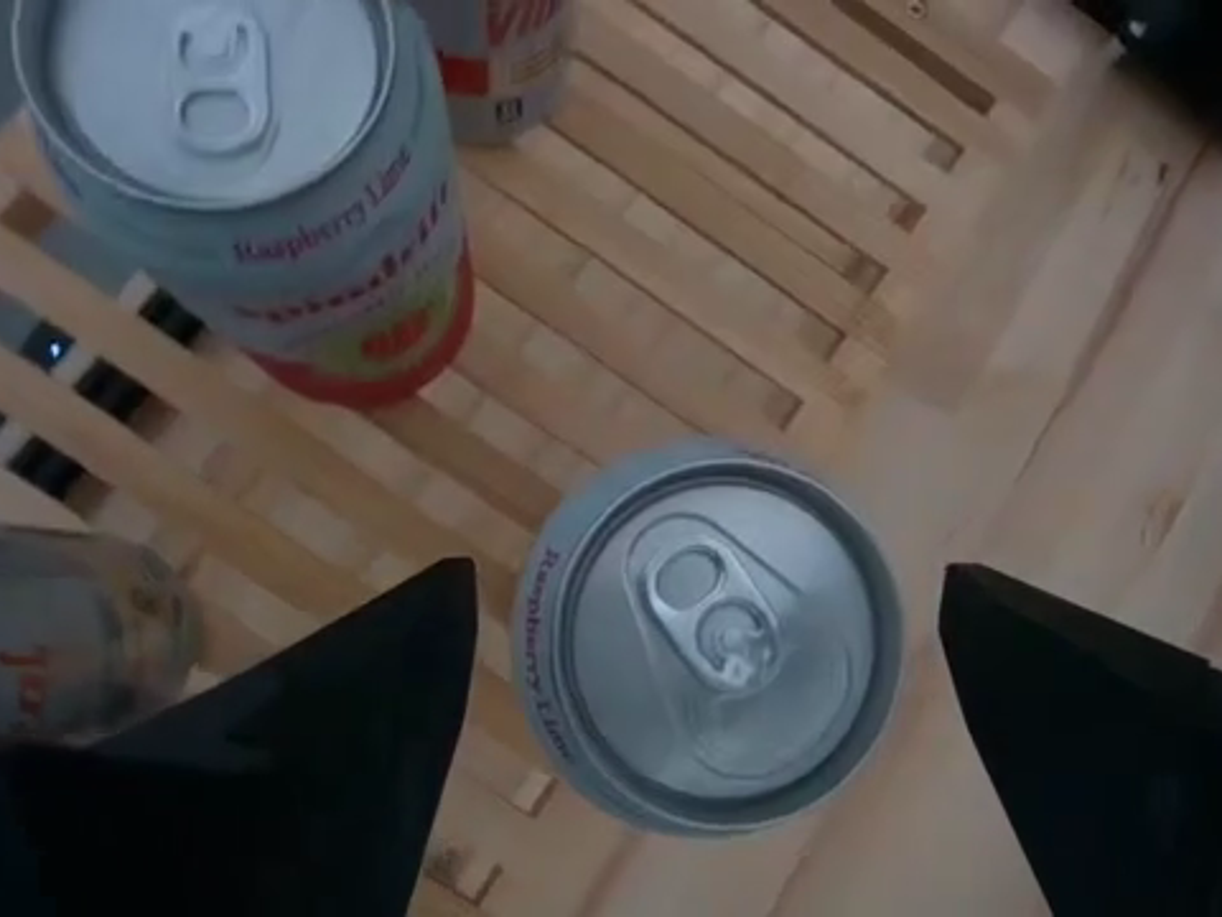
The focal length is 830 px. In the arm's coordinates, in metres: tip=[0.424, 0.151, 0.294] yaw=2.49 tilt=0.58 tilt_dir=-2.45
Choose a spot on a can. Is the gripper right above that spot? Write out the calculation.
Can: pixel (243, 118)
Going straight down, the gripper lands at: (719, 611)
Gap right in the image ≈ -0.071 m
Gap up in the image ≈ 0.074 m
Image right, in the arm's axes = (cos(yaw), sin(yaw)) = (cos(2.49), sin(2.49)) = (-0.795, 0.606)
Image up, in the arm's axes = (-sin(yaw), cos(yaw)) = (-0.606, -0.795)
Move = gap right × image right + gap up × image up = -0.071 × (-0.795, 0.606) + 0.074 × (-0.606, -0.795) = (0.012, -0.102) m
New position = tip + move = (0.424, 0.151) + (0.012, -0.102) = (0.436, 0.049) m
Distance to move = √(0.012² + (-0.102)²) = 0.103 m
Lined up (within 0.02 m)? 0.103 ≥ 0.02, so no
